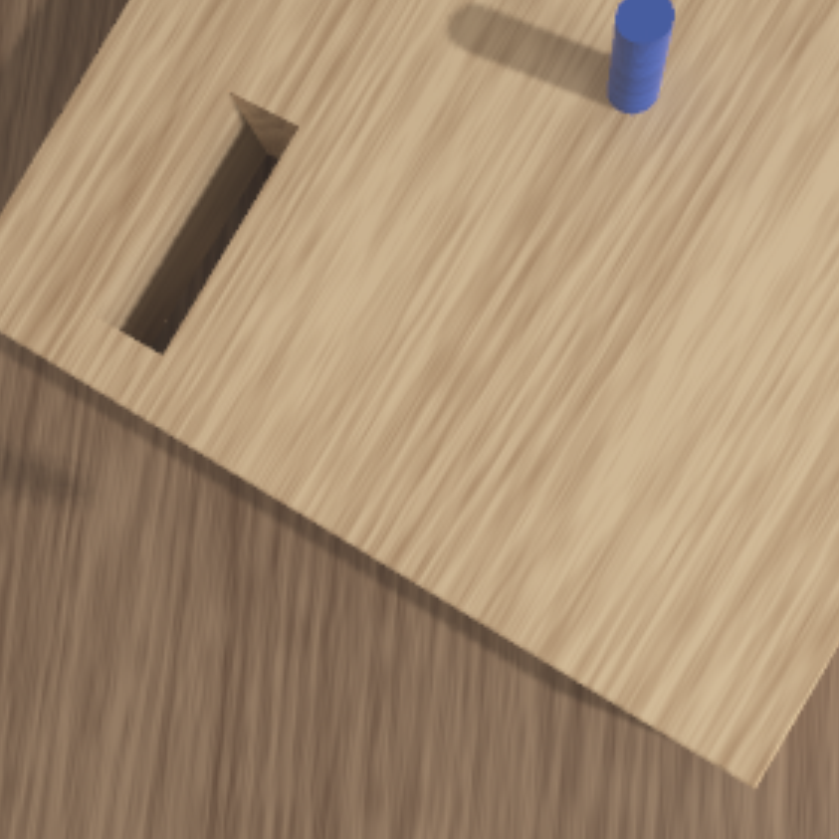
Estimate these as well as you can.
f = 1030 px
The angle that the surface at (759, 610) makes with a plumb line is 90°.
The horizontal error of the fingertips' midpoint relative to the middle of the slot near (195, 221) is 11.6 centimetres.
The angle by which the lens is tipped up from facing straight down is 12°.
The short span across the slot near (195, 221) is 1.7 centimetres.
